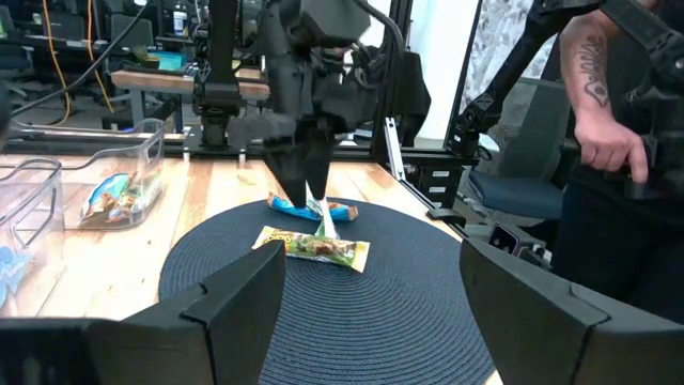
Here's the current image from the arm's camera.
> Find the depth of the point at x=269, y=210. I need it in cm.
It's about 51.7 centimetres away.
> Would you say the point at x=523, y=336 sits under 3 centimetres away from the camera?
No
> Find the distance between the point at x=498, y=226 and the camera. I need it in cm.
Depth: 45.1 centimetres.
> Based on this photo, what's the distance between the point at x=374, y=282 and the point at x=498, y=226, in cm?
roughly 18.8 centimetres
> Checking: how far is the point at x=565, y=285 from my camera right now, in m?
0.073 metres, roughly.
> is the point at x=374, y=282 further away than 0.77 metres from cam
No
